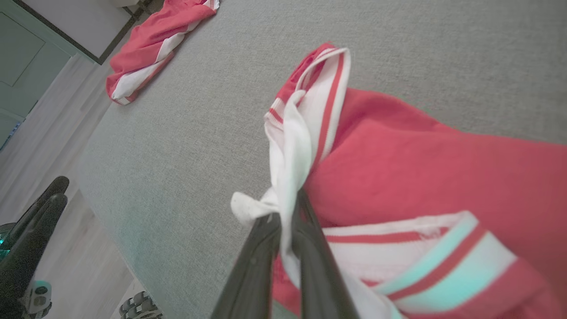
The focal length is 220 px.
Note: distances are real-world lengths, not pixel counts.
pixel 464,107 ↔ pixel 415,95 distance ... 0.030 m
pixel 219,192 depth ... 0.209 m
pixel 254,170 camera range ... 0.196 m
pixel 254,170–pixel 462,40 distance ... 0.187 m
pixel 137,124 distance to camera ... 0.337 m
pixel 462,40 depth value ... 0.152 m
